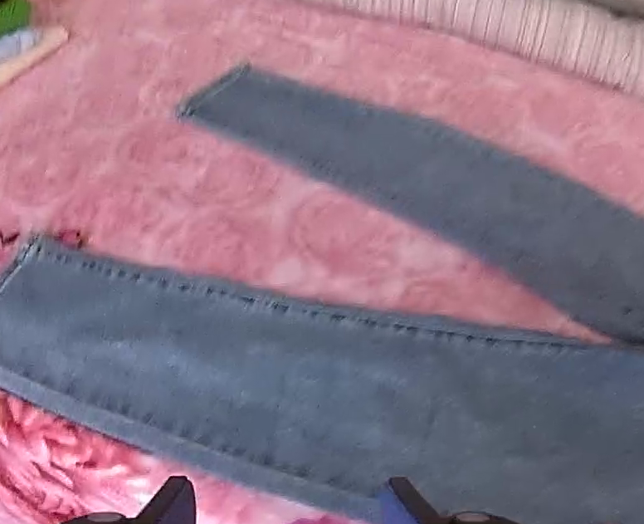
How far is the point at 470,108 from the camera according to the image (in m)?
0.860

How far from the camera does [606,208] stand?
735 millimetres

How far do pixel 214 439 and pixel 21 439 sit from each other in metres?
0.171

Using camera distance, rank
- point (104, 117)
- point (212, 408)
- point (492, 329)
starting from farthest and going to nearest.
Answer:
point (104, 117)
point (492, 329)
point (212, 408)

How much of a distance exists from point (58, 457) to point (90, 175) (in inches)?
13.74

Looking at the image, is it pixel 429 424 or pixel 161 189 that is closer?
pixel 429 424

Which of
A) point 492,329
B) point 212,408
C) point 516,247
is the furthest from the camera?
point 516,247

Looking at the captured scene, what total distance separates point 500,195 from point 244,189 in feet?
0.974

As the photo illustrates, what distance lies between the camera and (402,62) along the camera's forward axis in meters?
0.932

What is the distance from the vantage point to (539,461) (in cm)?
48.1

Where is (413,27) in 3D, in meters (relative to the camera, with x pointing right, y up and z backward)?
(0.156, 0.399, -1.013)

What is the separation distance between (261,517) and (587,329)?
1.224 feet

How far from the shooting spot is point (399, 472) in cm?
46.4

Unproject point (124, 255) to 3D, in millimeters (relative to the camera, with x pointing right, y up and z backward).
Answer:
(-194, 10, -604)

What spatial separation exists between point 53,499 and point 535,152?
0.706 meters

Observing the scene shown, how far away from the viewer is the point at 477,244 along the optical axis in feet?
2.185

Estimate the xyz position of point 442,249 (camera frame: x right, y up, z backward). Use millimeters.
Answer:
(127, 15, -658)

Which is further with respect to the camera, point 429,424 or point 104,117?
point 104,117

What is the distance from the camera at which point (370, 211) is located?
2.259ft

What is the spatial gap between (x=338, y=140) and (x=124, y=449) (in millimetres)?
464

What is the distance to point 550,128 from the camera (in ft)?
2.782

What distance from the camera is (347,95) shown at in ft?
2.805

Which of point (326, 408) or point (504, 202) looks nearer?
point (326, 408)
